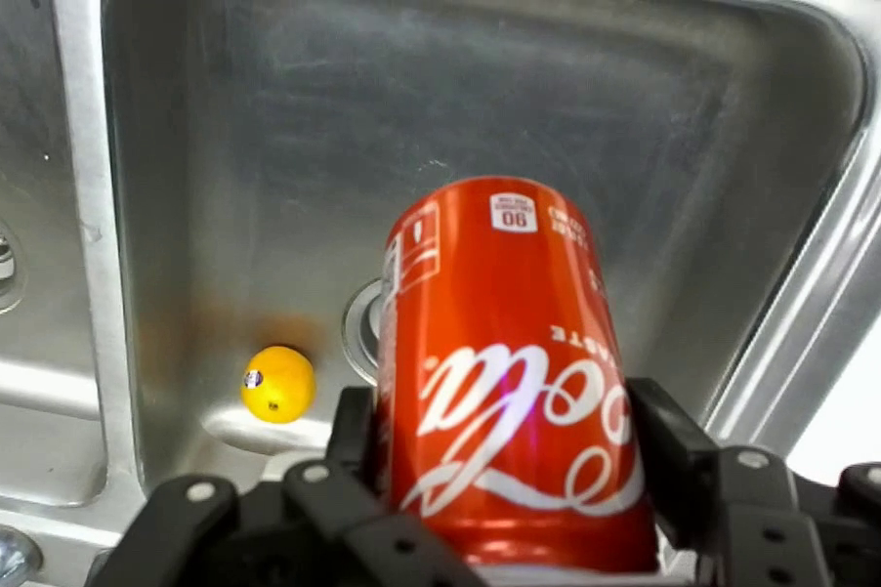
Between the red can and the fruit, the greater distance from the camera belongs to the fruit.
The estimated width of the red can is 2 inches.
